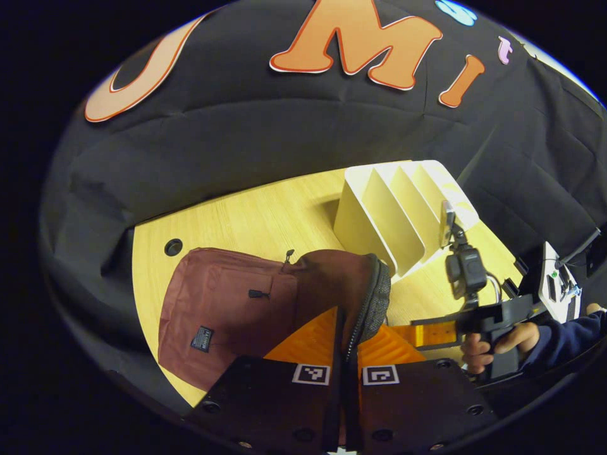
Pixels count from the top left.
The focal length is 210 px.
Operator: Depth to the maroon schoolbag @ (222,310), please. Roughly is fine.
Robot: 30 centimeters.
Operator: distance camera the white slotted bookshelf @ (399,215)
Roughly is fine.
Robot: 39 centimeters.
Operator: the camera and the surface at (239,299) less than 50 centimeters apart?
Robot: Yes.
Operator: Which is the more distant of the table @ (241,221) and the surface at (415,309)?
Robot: The table @ (241,221).
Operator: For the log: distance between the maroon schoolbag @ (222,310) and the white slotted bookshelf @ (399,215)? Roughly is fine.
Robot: 40 centimeters.
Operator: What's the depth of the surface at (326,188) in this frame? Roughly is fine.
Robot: 63 centimeters.
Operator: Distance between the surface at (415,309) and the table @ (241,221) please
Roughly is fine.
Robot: 50 centimeters.
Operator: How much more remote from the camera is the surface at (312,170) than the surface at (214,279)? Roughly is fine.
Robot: 29 centimeters.
